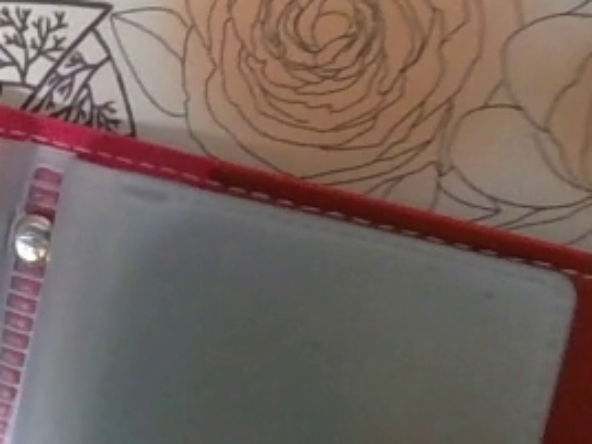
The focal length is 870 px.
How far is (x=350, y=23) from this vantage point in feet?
0.35

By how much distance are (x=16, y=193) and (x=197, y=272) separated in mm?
25

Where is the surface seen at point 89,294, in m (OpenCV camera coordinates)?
(-0.026, 0.009, 0.108)

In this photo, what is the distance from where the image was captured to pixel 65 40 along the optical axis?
109 millimetres

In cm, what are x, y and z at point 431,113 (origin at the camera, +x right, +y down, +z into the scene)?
(1.6, -1.3, 10.8)

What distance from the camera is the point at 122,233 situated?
10.8cm

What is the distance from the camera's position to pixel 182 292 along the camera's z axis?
0.11 metres

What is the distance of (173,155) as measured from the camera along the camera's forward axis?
10.9 centimetres

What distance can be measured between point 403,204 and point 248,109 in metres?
0.02

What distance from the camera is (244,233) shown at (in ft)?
0.35

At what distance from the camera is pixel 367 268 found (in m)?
0.11

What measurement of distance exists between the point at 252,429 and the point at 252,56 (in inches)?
1.83

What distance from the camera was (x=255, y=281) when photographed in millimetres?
107

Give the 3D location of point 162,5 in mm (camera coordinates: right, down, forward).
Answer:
(-17, -28, 108)

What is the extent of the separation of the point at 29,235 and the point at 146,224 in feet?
0.05

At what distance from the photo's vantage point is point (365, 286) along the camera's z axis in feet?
0.35

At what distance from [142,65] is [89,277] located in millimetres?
28
